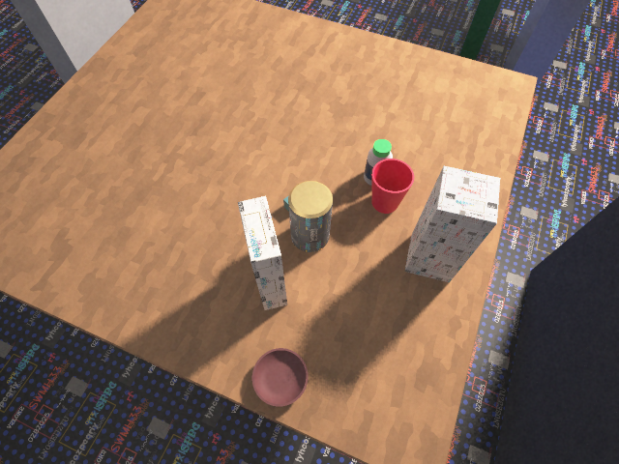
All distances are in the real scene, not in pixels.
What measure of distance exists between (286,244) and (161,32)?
2.069 feet

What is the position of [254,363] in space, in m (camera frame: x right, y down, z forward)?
(-0.081, 0.196, 0.626)

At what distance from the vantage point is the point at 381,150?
0.70 meters

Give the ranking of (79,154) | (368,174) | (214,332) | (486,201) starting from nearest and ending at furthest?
1. (486,201)
2. (214,332)
3. (368,174)
4. (79,154)

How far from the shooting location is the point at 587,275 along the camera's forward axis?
111.3cm

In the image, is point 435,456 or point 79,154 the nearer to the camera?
point 435,456

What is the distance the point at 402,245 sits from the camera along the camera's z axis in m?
0.72

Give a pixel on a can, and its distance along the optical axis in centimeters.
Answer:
(309, 216), 60.8 centimeters

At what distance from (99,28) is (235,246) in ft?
4.22

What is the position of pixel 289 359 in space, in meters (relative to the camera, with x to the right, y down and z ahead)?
(-0.029, 0.188, 0.622)

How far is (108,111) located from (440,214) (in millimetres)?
702

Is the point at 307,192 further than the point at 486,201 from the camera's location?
Yes

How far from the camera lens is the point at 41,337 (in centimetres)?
141.8

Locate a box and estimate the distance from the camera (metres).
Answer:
(263, 251), 0.508 metres

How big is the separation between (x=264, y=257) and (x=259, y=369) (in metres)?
0.20

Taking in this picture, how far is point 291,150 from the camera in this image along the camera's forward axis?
817mm

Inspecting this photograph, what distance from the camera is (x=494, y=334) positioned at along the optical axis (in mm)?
1429

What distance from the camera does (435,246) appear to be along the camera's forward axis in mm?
602

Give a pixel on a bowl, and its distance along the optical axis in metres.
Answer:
(280, 377), 0.613 metres

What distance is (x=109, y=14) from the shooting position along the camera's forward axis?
1.55 m
